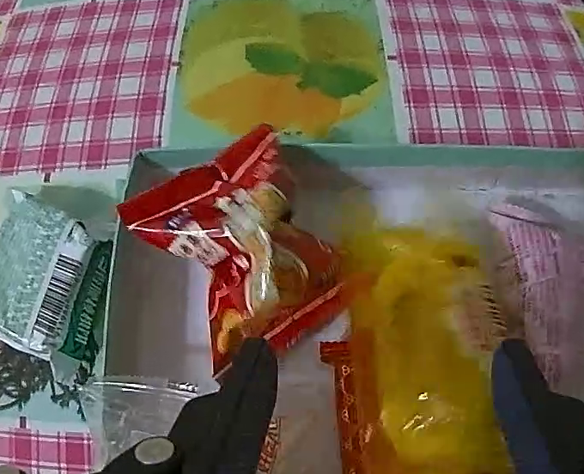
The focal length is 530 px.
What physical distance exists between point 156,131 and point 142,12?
92mm

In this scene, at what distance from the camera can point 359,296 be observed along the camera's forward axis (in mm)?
180

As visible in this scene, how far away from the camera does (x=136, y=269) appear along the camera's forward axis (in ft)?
0.692

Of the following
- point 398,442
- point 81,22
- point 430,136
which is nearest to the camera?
point 398,442

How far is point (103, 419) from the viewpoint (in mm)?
168

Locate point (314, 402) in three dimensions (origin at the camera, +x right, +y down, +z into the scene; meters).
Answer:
(0.008, 0.064, 0.200)

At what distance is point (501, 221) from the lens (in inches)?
8.29

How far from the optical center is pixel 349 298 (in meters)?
0.185

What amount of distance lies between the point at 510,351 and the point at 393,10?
0.798ft

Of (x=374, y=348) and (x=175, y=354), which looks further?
(x=175, y=354)

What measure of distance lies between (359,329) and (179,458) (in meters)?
0.107

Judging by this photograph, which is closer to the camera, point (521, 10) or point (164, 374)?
point (164, 374)

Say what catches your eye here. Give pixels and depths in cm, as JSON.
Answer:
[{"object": "pink packet", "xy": [564, 288], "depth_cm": 18.0}, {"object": "yellow packet", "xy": [427, 357], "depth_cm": 14.7}, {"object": "red bag", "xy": [246, 254], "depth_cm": 18.2}, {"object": "silver-green packet", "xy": [36, 280], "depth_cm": 19.8}]

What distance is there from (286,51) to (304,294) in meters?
0.149

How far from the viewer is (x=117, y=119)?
257 millimetres

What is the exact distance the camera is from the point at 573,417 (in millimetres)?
82

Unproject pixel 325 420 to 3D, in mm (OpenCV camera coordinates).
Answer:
(12, 71, 197)

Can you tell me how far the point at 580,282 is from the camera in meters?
0.181
